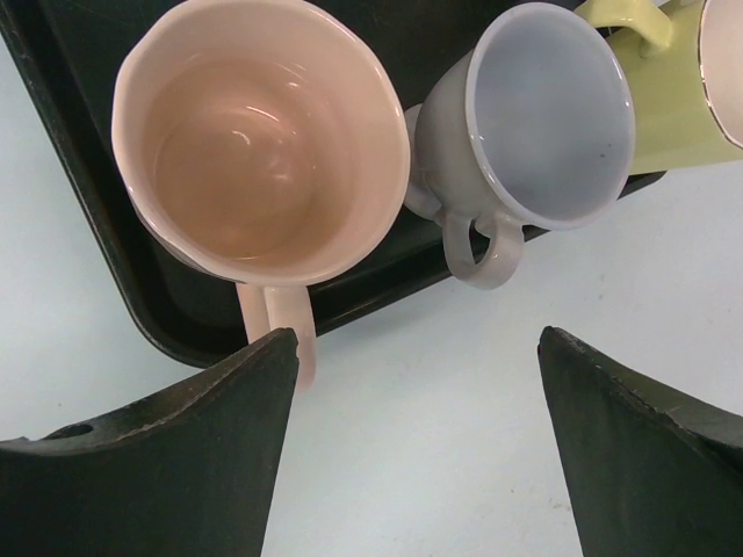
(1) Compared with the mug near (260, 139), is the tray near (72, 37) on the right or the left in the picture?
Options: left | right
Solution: left
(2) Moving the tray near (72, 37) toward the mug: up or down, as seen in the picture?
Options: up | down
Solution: down
